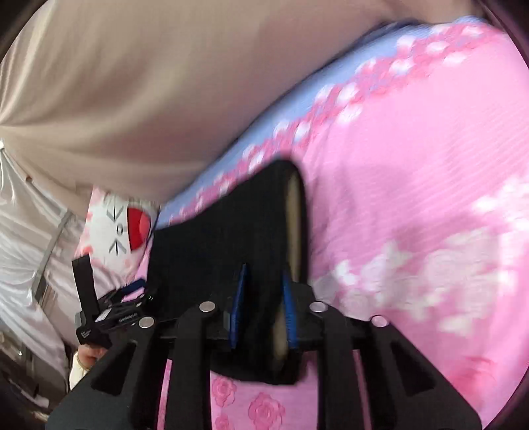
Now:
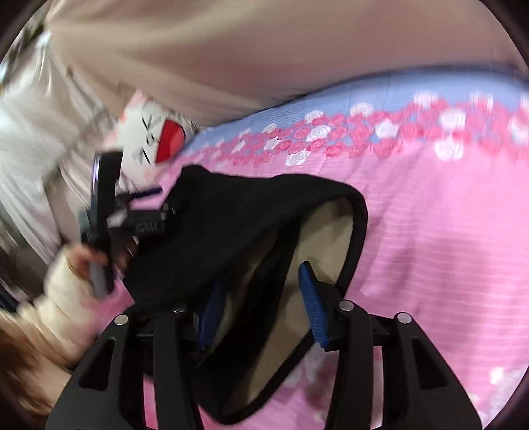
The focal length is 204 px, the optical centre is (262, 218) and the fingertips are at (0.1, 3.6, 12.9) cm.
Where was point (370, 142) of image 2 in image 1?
[294, 143]
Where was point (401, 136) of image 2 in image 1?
[313, 127]
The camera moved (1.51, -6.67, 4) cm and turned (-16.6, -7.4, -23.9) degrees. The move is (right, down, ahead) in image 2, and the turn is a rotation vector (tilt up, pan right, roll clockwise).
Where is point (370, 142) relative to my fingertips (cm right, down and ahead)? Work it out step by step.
Match in image 1: (294, 143)
Lens distortion: too large to triangulate
Estimated depth ≈ 21.6 cm
Right of the camera ≈ 13.5 cm
Down from the camera ≈ -9.5 cm
From the fingertips = (right, down, depth) - fingertips = (13.5, -9.5, 21.6) - (0.1, 3.6, 12.9) = (13.4, -13.1, 8.7) cm
Would closing now pinch that exact spot? no
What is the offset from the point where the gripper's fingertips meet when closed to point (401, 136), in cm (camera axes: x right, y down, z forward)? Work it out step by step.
Match in image 1: (313, 127)
Lens distortion: too large to triangulate
Estimated depth ≈ 18.7 cm
Right of the camera ≈ 16.7 cm
Down from the camera ≈ -9.9 cm
From the fingertips = (right, down, depth) - fingertips = (16.7, -9.9, 18.7) - (0.1, 3.6, 12.9) = (16.6, -13.5, 5.8) cm
Would closing now pinch that exact spot? no
